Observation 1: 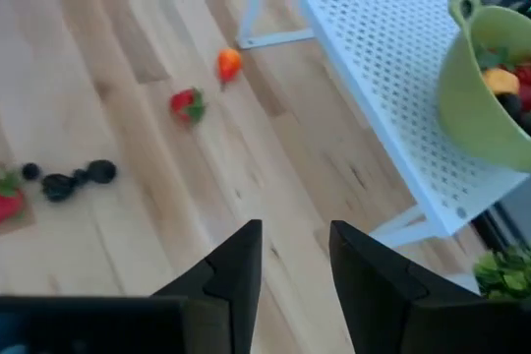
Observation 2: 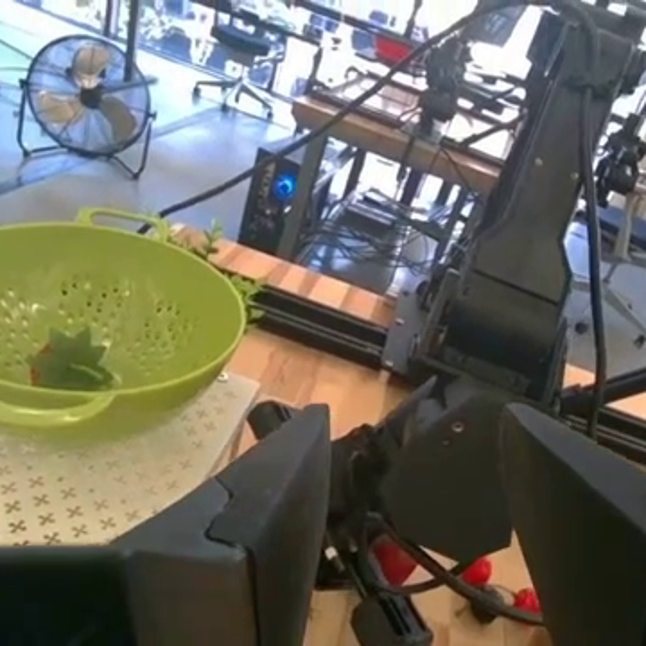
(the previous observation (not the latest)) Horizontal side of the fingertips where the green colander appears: right
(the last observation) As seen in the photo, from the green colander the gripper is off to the right.
